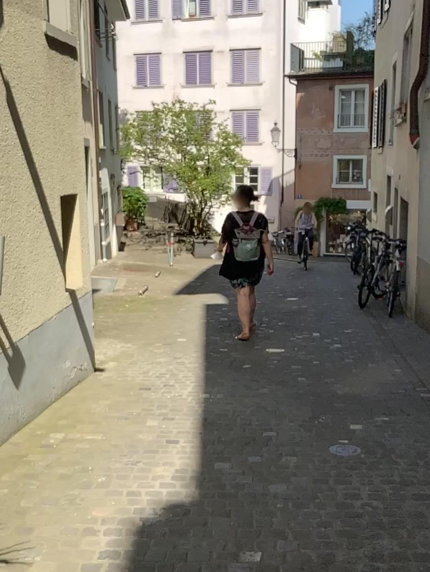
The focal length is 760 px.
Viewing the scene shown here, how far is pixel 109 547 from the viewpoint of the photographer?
10.4ft

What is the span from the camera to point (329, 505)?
3.61m

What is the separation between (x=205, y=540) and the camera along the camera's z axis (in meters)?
3.24

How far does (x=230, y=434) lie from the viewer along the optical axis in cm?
472

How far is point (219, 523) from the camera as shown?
3.42 m

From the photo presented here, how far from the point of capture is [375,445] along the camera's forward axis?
4.47m

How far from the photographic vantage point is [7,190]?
15.1ft

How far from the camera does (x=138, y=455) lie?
4.33 meters
